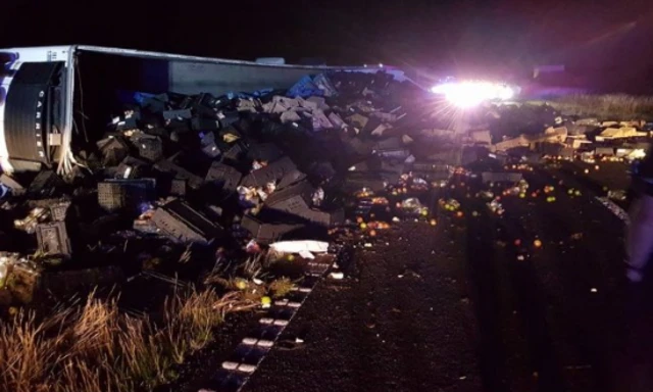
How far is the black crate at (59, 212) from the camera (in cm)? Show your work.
Opposite edges: (49, 206), (69, 206)
Real size ≈ 26.7 cm
Size in pixels = 69 - 49 = 20 px
Focal length ≈ 500 px
Depth = focal length * real size / size in pixels = 500 * 26.7 / 20 = 667.5 cm
